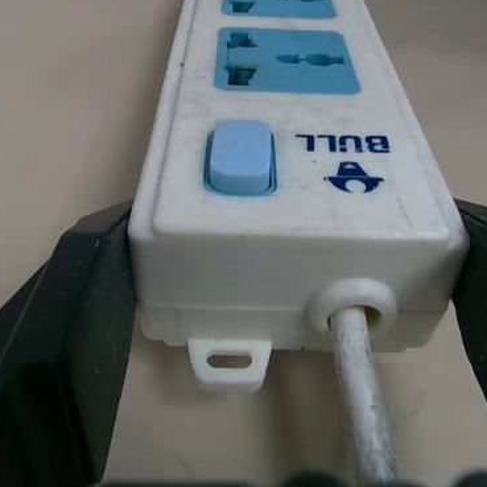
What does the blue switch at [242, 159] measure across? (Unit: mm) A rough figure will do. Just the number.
12
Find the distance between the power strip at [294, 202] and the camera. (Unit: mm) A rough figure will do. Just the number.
89
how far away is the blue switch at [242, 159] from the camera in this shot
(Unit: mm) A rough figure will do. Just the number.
92
